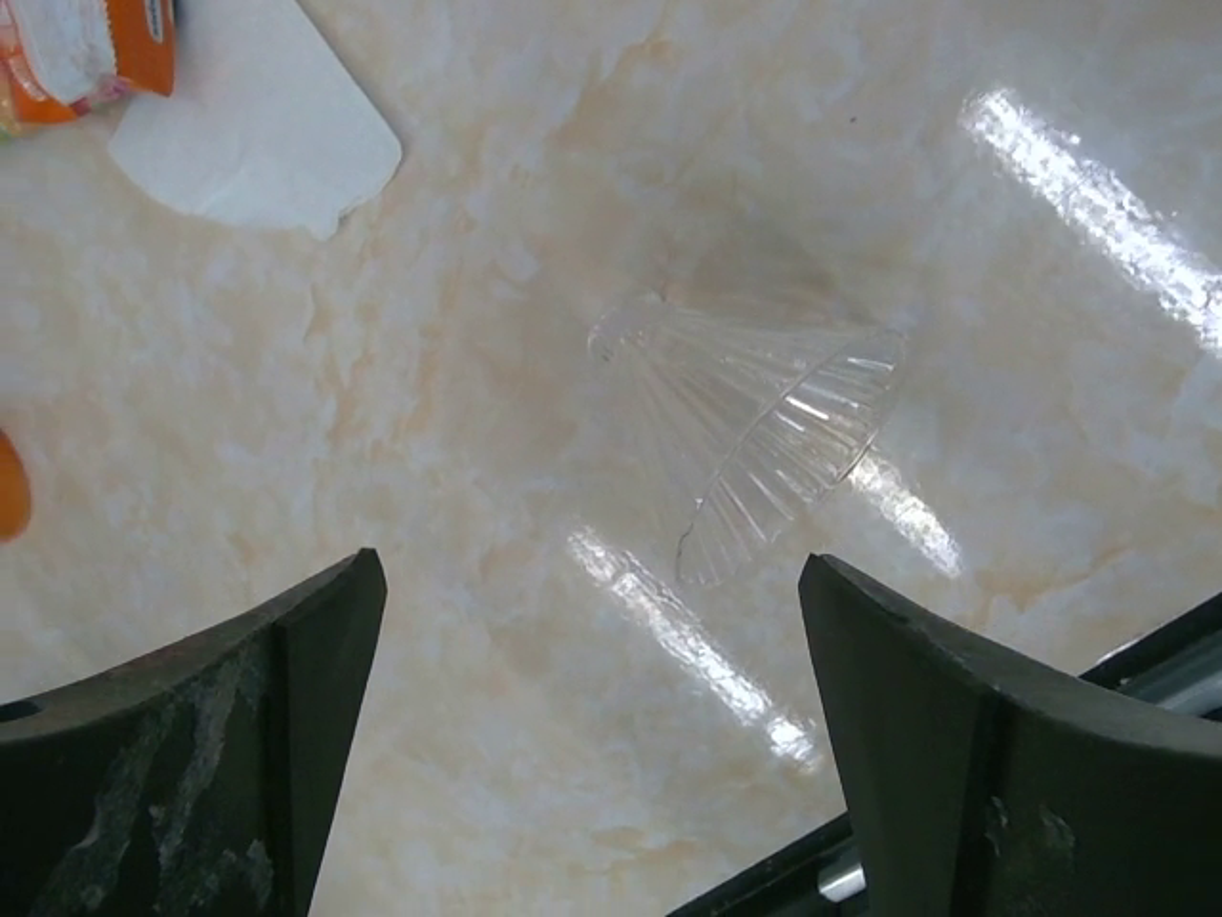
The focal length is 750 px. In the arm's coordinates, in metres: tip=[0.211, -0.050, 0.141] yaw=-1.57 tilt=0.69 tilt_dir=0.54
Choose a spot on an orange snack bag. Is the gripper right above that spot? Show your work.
Orange snack bag: at (73, 56)
Spot straight below the gripper: (741, 421)
Offset right in the picture ~ -0.256 m
Offset up in the picture ~ 0.126 m
Picture right, in the arm's axes = (cos(yaw), sin(yaw)) = (cos(-1.57), sin(-1.57)) = (0.001, -1.000)
Picture up, in the arm's axes = (-sin(yaw), cos(yaw)) = (1.000, 0.001)
Move = offset right * picture right + offset up * picture up = -0.256 * (0.001, -1.000) + 0.126 * (1.000, 0.001) = (0.126, 0.256) m
Goal = tip + move = (0.211, -0.050) + (0.126, 0.256) = (0.337, 0.206) m
Distance to move = sqrt(0.126**2 + 0.256**2) = 0.285 m
Lined up (within 0.02 m)? 0.285 >= 0.02, so no
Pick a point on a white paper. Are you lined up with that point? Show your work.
White paper: at (264, 138)
Spot straight below the gripper: (741, 421)
Offset right in the picture ~ -0.195 m
Offset up in the picture ~ 0.098 m
Picture right, in the arm's axes = (cos(yaw), sin(yaw)) = (cos(-1.57), sin(-1.57)) = (0.001, -1.000)
Picture up, in the arm's axes = (-sin(yaw), cos(yaw)) = (1.000, 0.001)
Move = offset right * picture right + offset up * picture up = -0.195 * (0.001, -1.000) + 0.098 * (1.000, 0.001) = (0.098, 0.195) m
Goal = tip + move = (0.211, -0.050) + (0.098, 0.195) = (0.309, 0.145) m
Distance to move = sqrt(0.098**2 + 0.195**2) = 0.218 m
Lined up (within 0.02 m)? 0.218 >= 0.02, so no
